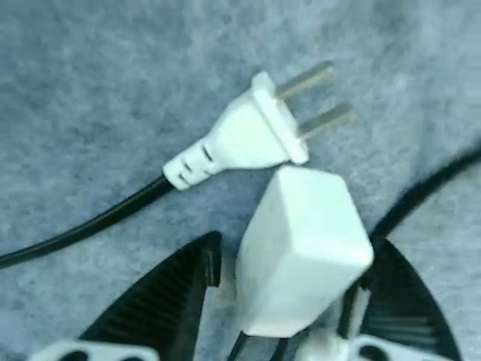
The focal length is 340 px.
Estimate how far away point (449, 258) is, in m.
0.108
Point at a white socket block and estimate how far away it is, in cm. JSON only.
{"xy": [306, 248], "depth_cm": 7.0}
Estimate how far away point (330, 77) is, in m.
0.073
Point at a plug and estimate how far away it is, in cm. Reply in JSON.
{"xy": [256, 133], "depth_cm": 7.1}
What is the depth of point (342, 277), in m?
0.076
